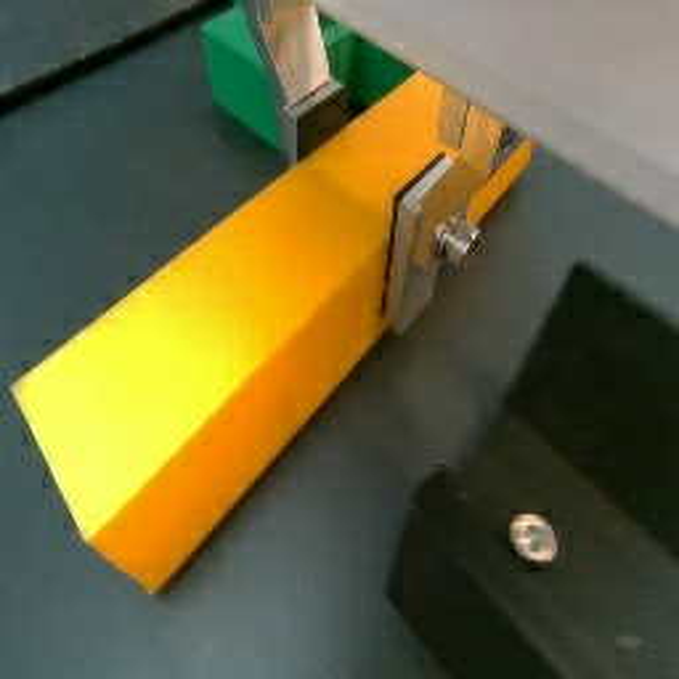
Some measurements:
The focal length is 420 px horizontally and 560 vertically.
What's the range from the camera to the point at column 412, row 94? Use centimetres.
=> 14.9
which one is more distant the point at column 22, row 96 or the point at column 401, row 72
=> point at column 22, row 96
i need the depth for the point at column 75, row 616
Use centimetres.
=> 11.1
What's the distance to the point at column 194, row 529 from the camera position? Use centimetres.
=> 10.7
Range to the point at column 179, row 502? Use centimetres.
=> 9.5
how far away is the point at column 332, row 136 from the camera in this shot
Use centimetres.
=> 13.8
